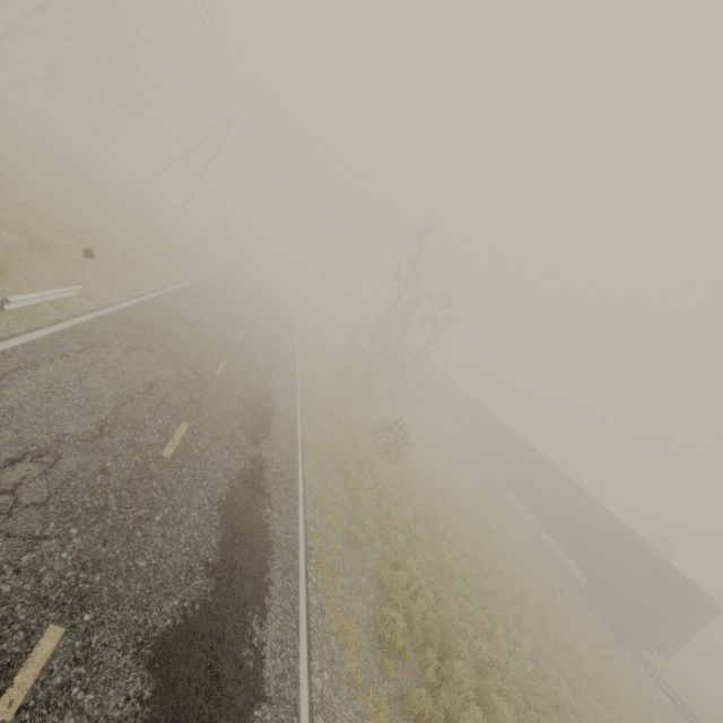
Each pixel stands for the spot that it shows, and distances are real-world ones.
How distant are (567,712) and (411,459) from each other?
12386 millimetres

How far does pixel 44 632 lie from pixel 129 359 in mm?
6756

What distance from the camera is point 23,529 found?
466 centimetres

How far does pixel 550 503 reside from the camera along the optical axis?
26.1 metres

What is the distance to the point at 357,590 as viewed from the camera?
873 centimetres

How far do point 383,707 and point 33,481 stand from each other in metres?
6.91

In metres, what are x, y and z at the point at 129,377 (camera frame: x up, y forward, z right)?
(-0.40, 8.80, -5.65)

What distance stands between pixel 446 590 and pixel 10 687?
1089 cm

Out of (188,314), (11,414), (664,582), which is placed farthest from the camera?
(664,582)

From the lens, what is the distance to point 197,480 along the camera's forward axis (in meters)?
7.54

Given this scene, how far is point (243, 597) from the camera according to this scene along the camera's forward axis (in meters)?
6.14

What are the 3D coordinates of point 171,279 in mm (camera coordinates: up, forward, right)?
(3972, 17531, -9231)

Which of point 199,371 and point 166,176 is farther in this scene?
point 166,176

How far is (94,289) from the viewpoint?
11.6 metres

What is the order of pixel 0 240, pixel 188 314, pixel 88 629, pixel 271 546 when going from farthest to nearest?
1. pixel 188 314
2. pixel 0 240
3. pixel 271 546
4. pixel 88 629

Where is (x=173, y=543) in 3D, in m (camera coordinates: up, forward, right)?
(-3.01, 5.97, -3.11)

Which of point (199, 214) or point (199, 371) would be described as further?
point (199, 214)

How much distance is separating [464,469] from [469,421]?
718 centimetres

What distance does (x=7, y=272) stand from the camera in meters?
9.04

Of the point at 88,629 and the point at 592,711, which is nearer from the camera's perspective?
the point at 88,629

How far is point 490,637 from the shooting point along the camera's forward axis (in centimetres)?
1177

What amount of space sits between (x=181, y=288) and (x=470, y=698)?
60.1 feet
